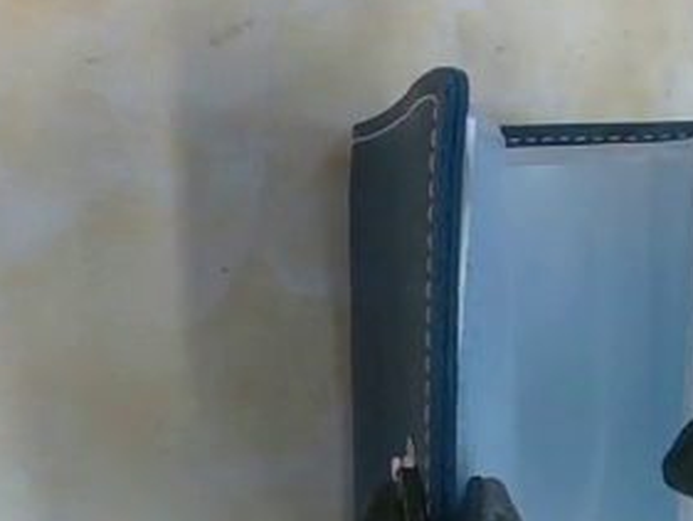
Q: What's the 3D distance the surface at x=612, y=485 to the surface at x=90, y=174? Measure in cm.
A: 9.9cm
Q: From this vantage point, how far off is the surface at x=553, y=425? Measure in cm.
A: 16.2cm
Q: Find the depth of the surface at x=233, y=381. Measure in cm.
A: 19.2cm
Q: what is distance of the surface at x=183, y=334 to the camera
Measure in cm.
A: 18.7cm
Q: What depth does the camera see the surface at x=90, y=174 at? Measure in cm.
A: 17.9cm
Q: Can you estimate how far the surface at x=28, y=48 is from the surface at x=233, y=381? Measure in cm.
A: 6.4cm
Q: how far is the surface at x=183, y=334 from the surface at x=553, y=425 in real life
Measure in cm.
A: 6.6cm
